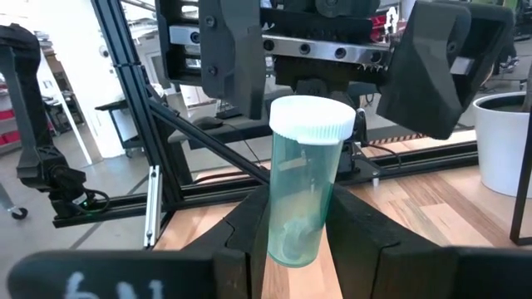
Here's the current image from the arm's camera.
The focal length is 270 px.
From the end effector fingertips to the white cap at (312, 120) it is 0.040 metres.
